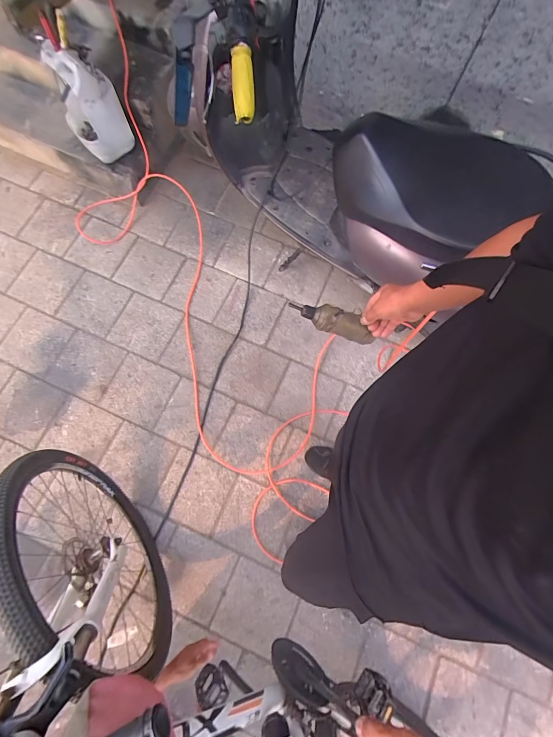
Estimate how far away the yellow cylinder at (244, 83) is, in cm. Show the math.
Opposite edges: (241, 42), (244, 124)
Real size ≈ 16.1 cm
Apparent size = sqrt((244 - 241)^2 + (124 - 42)^2) = 82 px
Focal length ≈ 340 px
Distance from the camera = focal length * real size / apparent size = 340 * 16.1 / 82 = 66.8 cm
